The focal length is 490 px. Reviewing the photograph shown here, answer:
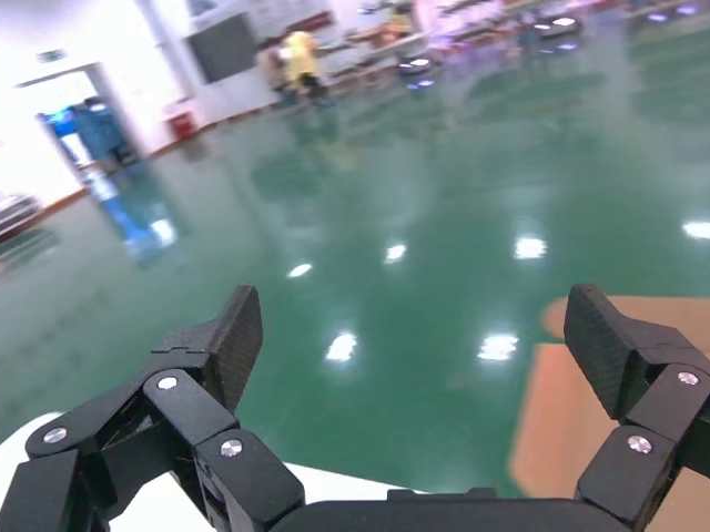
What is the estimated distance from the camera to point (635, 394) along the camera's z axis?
0.356ft

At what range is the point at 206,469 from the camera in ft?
0.27

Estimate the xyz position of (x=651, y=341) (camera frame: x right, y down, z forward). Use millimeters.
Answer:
(70, 18, 108)

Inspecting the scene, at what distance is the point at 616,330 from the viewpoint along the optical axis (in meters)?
0.11

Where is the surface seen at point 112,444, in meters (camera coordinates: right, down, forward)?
(-0.045, 0.034, 0.093)

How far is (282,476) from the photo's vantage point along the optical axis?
7.6 cm

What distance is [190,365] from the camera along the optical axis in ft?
0.36

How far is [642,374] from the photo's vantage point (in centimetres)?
10.4

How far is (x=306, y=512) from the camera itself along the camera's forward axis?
0.07 metres

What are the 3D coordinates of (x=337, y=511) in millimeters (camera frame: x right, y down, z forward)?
(-2, 34, 67)

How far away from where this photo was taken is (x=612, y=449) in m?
0.08

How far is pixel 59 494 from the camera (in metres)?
0.08
